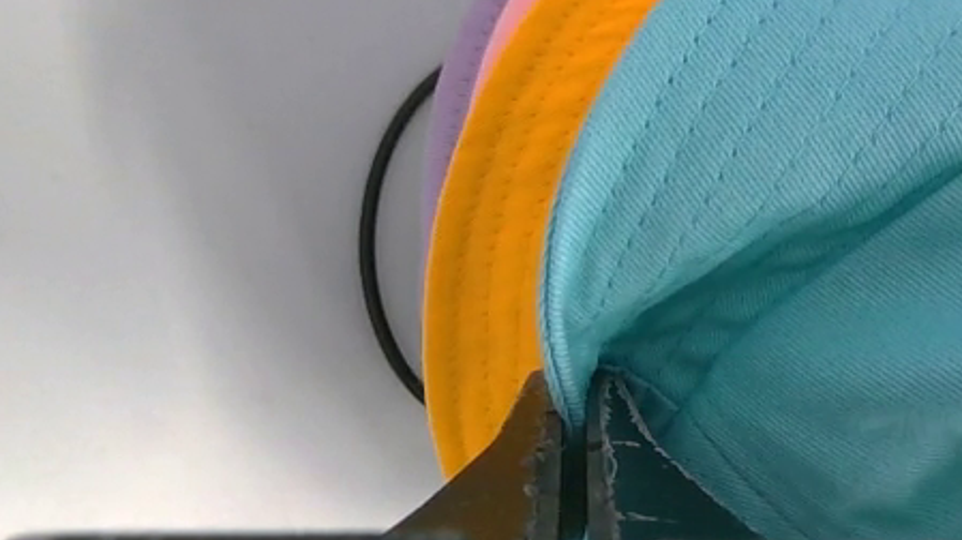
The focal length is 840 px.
the teal hat offset left or right = Right 67 millimeters
tool tip to the teal hat along axis = 34 millimeters
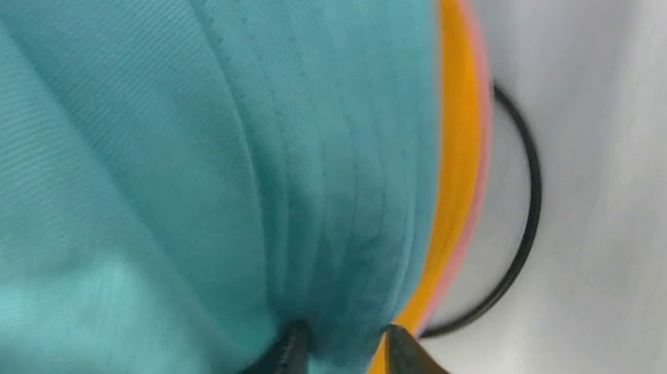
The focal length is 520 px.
the teal hat offset left or right = Left 40 millimeters
tool tip to the teal hat along axis = 21 millimeters
